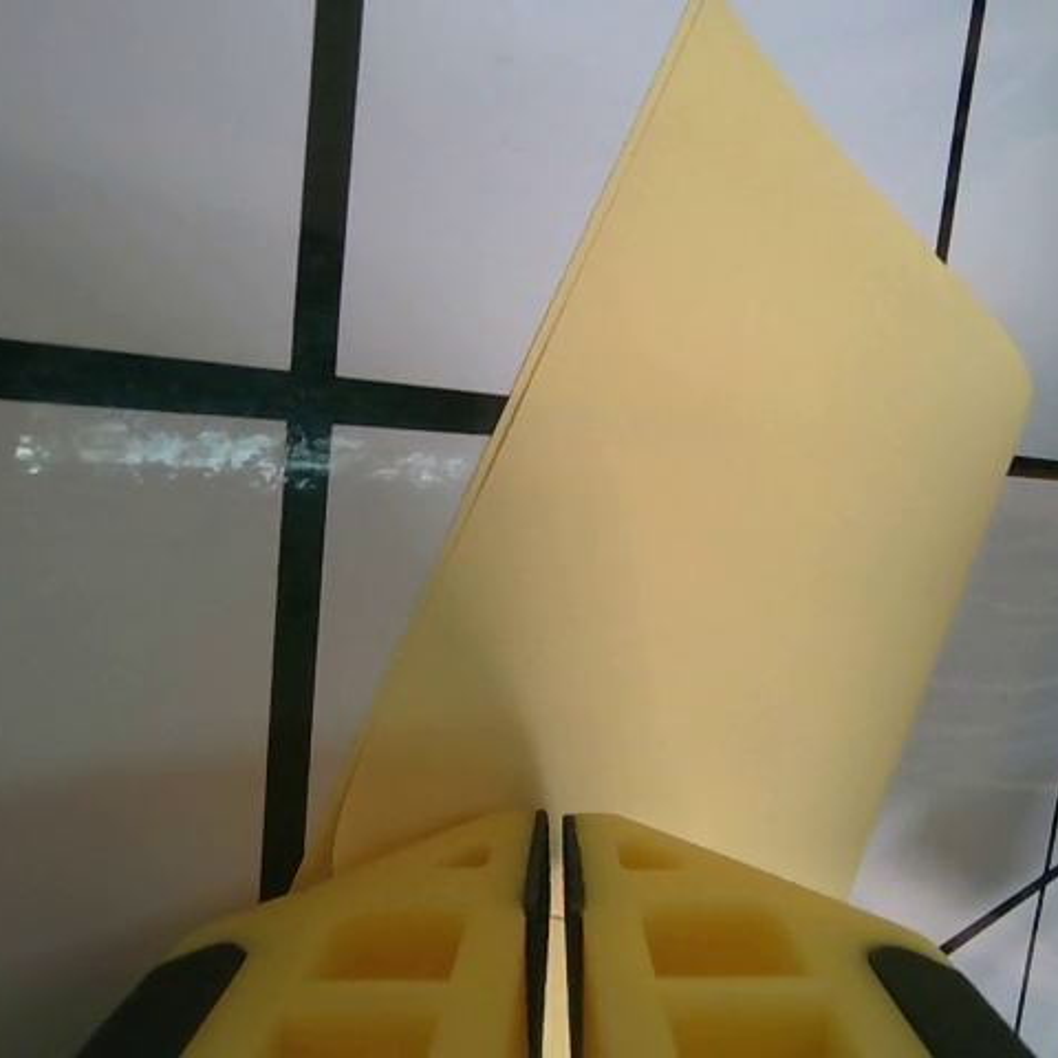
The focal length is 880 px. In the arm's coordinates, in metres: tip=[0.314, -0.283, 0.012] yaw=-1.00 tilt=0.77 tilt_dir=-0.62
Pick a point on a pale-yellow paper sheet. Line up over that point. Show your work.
Pale-yellow paper sheet: pixel (677, 629)
Where the gripper would land: (534, 837)
Error right in the image ~ 0.022 m
Error up in the image ~ 0.019 m
Image right, in the arm's axes = (cos(yaw), sin(yaw)) = (cos(-1.00), sin(-1.00)) = (0.540, -0.841)
Image up, in the arm's axes = (-sin(yaw), cos(yaw)) = (0.841, 0.540)
Move = error right * image right + error up * image up = 0.022 * (0.540, -0.841) + 0.019 * (0.841, 0.540) = (0.028, -0.008) m
Goal = tip + move = (0.314, -0.283) + (0.028, -0.008) = (0.342, -0.291) m
Length of the move = sqrt(0.028**2 + (-0.008)**2) = 0.029 m
Lined up to begin with (within 0.02 m)? 0.029 >= 0.02, so no
